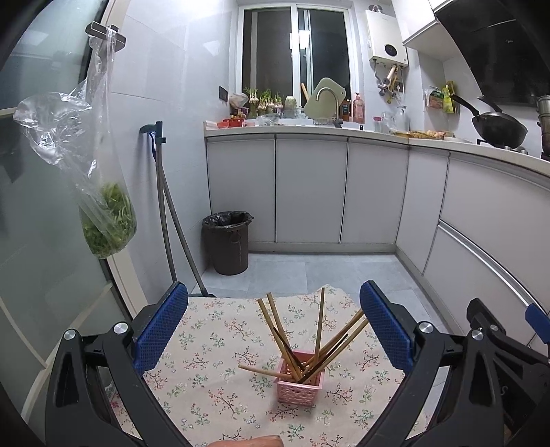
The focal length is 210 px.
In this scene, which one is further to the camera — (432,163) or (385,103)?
(385,103)

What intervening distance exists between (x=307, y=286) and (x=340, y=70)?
1.809 m

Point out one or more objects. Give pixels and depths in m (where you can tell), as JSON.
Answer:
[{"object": "floral tablecloth", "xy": [206, 344], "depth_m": 0.426}, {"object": "pink basket", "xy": [301, 383]}]

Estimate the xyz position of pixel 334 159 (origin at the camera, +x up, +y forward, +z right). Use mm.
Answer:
(364, 1112, 328)

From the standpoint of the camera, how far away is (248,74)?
1.542m

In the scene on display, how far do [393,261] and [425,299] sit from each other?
16.02 inches

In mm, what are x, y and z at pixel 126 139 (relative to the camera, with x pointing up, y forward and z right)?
(259, 488, -453)

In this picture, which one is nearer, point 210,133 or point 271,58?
point 210,133

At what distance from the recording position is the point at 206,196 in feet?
3.917

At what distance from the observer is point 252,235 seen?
1.323 meters

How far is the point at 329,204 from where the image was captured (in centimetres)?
121.1

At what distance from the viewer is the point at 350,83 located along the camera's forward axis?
4.901 feet

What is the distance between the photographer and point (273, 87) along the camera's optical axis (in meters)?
1.559

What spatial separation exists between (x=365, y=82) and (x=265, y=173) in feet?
4.016

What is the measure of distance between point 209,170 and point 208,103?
41.9 cm

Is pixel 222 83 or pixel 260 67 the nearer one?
pixel 222 83

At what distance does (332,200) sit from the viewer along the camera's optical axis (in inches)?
47.31

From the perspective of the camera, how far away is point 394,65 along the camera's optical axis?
117.9 centimetres
